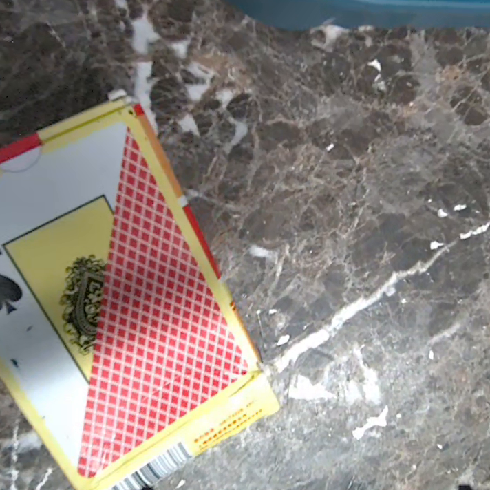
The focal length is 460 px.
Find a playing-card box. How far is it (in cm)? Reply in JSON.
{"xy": [56, 240], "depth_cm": 12.9}
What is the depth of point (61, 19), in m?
0.140
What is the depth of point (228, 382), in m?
0.151
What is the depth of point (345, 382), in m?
0.190
